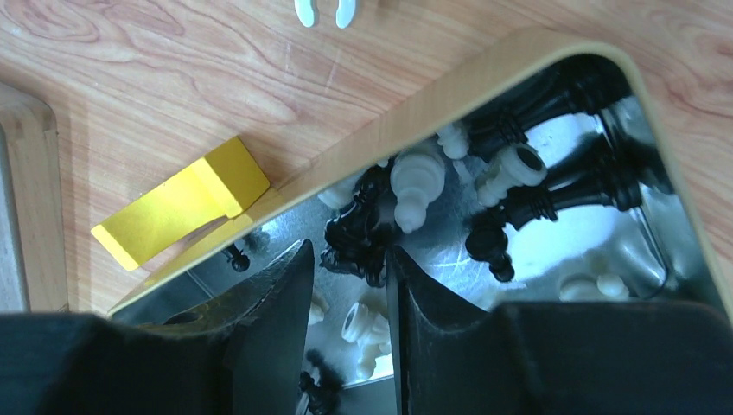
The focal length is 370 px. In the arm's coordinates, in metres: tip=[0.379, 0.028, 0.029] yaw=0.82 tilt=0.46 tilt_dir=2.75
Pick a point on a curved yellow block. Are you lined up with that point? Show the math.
Curved yellow block: at (209, 192)
Where the gripper would land: (350, 244)
Error right in the image ~ -0.057 m
Error up in the image ~ 0.022 m
Image right, in the arm's axes = (cos(yaw), sin(yaw)) = (cos(0.82), sin(0.82)) = (0.682, 0.731)
Image up, in the arm's axes = (-sin(yaw), cos(yaw)) = (-0.731, 0.682)
Move = error right * image right + error up * image up = -0.057 * (0.682, 0.731) + 0.022 * (-0.731, 0.682) = (-0.055, -0.027) m
Target = tip + move = (0.379, 0.028) + (-0.055, -0.027) = (0.324, 0.001) m
Distance to move = sqrt((-0.055)**2 + (-0.027)**2) = 0.061 m
Lined up (within 0.02 m)? 0.061 >= 0.02, so no
